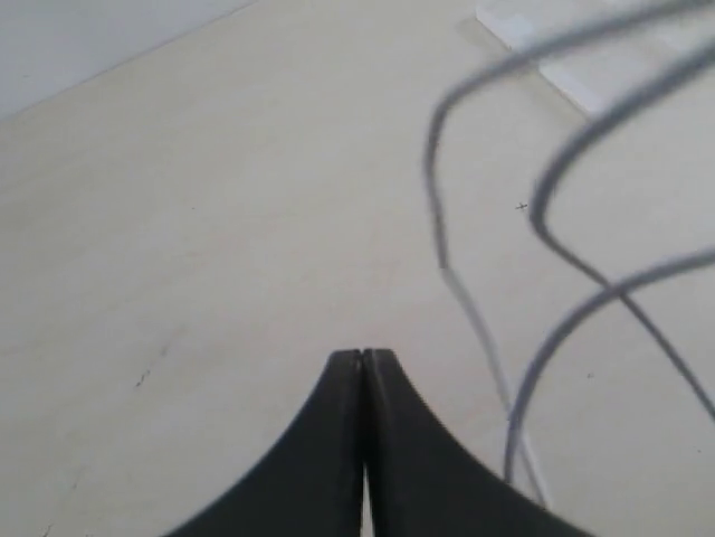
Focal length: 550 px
<question>Depth reading at the spot at pixel (458, 255) in inches? Just the number.</question>
<answer>16.6</answer>
<question>Please estimate how far the spot at pixel (458, 349) lies from the spot at pixel (458, 255). Answer in inches. Just the number.</question>
<answer>2.9</answer>
<question>Has the spot at pixel (361, 280) got more than 20 inches of space between it and the camera? Return a boolean.</question>
<answer>false</answer>
